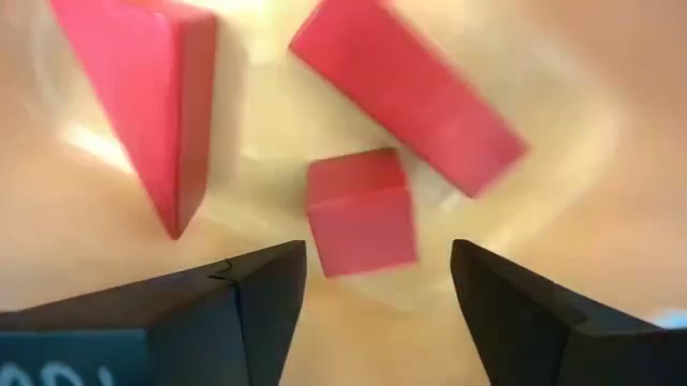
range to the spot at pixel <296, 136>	11.7cm
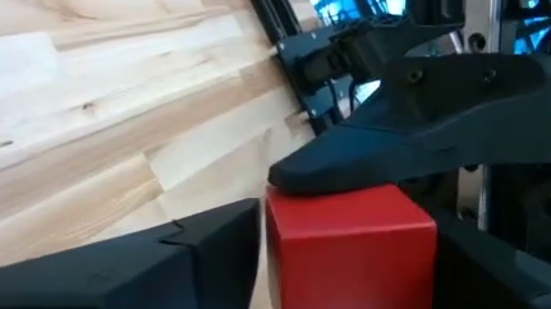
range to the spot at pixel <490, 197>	14.3cm
